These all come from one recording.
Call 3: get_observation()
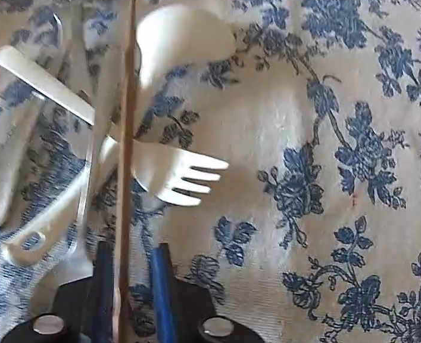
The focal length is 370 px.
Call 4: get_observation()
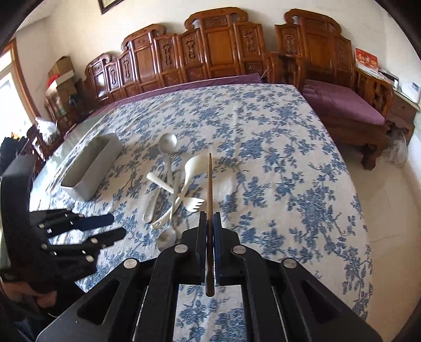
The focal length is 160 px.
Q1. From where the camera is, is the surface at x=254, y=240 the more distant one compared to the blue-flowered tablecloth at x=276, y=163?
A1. No

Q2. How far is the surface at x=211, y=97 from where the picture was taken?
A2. 21.6 inches

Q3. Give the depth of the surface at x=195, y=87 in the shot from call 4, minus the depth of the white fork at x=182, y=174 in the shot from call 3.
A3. 34.8 inches

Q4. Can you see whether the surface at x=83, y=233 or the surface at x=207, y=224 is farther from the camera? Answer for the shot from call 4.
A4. The surface at x=83, y=233

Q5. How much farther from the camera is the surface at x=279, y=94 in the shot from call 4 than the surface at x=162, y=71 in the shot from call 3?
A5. 12.8 inches

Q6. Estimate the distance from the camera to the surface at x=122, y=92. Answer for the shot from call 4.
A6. 54.1 inches

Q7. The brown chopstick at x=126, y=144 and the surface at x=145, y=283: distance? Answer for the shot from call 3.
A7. 2.3 inches

